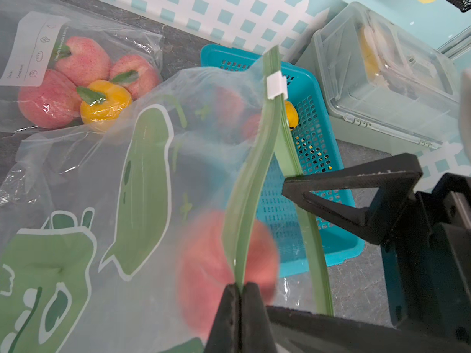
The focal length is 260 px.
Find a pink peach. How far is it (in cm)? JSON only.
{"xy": [84, 67], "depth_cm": 36.7}
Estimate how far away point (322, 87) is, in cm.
55.8
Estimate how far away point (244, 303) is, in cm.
8.3
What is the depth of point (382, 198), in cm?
15.2
